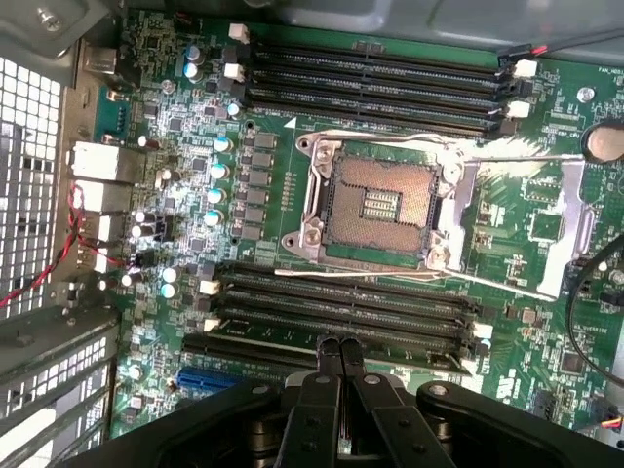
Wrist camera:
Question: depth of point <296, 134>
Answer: Somewhere near 21.4 centimeters.

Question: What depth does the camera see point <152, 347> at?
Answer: I'd estimate 23.0 centimeters.

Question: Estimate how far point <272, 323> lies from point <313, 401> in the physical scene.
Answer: ~12.5 centimeters

